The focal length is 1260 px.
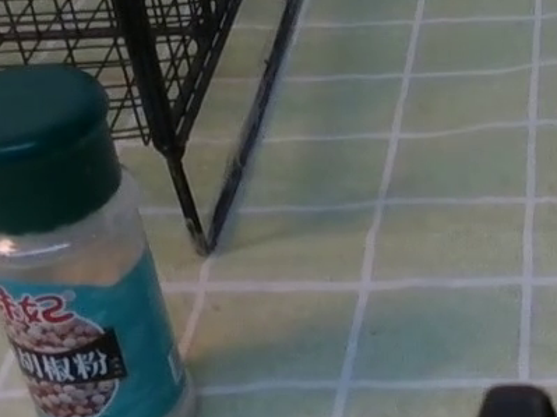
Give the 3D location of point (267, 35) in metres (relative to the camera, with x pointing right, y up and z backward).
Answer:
(-0.005, 0.070, -0.518)

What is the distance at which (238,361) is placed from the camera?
36.5 cm

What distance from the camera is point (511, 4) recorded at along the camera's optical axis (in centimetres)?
50.7

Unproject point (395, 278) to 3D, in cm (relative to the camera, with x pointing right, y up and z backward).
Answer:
(3.5, -2.1, -38.2)

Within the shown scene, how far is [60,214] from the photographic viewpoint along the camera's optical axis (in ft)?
0.964

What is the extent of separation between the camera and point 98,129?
294 mm

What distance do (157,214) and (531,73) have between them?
5.72 inches

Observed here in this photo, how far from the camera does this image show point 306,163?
439mm

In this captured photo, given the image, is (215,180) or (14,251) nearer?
(14,251)

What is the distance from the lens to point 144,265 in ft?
1.052

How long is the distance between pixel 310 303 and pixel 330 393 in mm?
39

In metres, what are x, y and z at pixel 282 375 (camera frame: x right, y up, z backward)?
(0.001, -0.046, -0.357)

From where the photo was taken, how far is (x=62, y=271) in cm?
30.2

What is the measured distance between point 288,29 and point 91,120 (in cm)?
23.8

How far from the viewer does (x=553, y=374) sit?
0.337 m

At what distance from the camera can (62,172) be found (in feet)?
0.946

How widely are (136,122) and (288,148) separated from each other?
0.187ft

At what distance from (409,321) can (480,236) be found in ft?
0.139

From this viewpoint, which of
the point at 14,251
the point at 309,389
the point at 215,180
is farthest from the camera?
the point at 215,180

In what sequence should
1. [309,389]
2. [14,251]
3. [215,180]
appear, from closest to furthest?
[14,251] < [309,389] < [215,180]

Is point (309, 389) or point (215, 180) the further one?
point (215, 180)

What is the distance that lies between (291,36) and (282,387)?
0.198m
